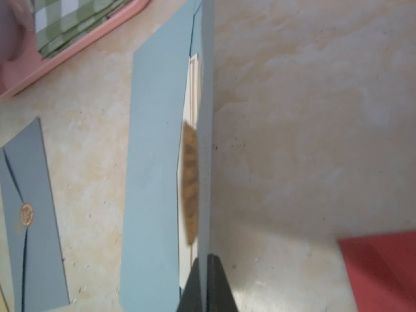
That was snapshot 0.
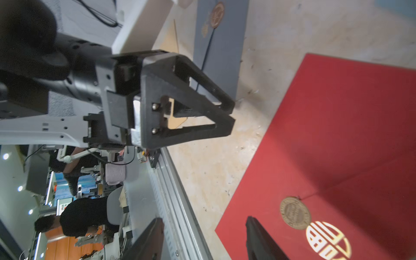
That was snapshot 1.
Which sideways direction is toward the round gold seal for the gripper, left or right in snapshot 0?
left
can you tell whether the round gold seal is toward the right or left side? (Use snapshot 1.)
right
